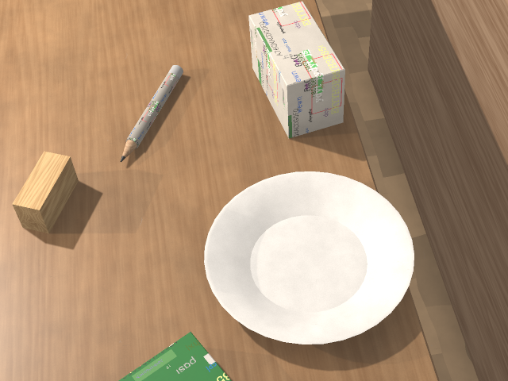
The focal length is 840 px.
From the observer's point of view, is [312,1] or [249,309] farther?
[312,1]

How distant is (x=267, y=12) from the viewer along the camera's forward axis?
889 mm

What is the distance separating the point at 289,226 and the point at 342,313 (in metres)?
0.11

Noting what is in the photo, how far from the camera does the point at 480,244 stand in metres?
1.42

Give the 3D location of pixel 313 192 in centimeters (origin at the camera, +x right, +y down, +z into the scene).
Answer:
(5.7, 0.2, 81.4)

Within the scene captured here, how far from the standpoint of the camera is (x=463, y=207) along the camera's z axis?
1.48m

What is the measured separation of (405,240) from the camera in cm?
76.4

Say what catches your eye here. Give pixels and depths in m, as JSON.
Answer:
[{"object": "marker", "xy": [152, 110], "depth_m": 0.895}, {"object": "box", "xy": [297, 69], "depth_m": 0.831}]

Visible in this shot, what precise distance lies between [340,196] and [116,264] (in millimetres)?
222

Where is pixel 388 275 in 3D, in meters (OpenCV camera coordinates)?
(0.120, 0.075, 0.750)

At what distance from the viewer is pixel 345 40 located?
7.093 ft

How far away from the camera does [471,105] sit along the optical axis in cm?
135.1

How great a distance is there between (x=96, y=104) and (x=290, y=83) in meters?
0.23

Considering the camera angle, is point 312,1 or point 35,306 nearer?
point 35,306

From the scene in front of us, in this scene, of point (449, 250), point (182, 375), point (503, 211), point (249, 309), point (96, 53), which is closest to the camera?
point (182, 375)

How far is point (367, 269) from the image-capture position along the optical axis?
76.5cm

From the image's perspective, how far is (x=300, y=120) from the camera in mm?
861

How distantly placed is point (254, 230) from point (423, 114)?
0.93 meters
